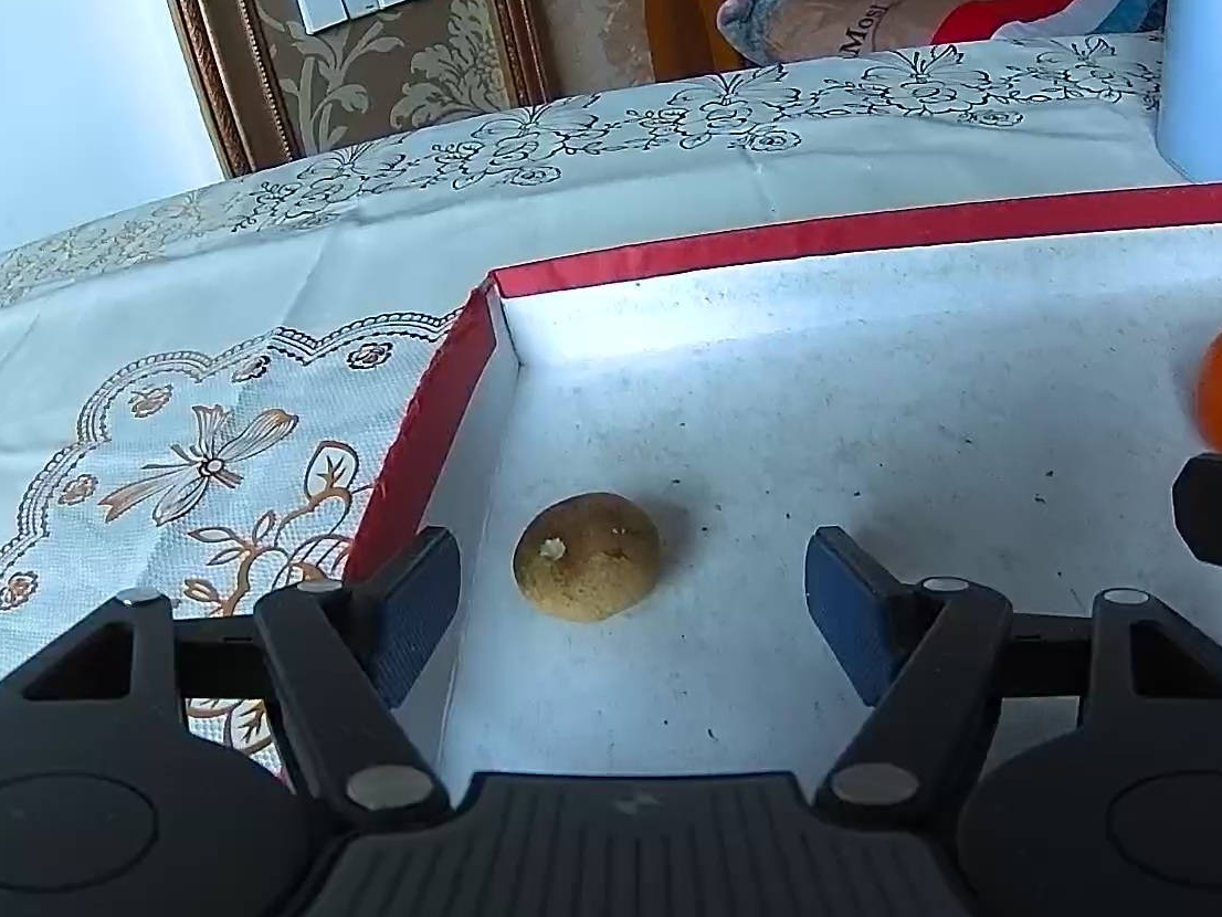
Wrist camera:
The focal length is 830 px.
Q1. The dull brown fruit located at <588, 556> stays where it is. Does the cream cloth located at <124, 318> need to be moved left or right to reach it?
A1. right

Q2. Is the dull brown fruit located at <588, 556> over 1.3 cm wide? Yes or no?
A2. yes

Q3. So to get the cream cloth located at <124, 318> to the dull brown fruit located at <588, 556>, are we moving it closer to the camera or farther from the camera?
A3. closer

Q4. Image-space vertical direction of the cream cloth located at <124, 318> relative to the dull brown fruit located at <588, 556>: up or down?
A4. up

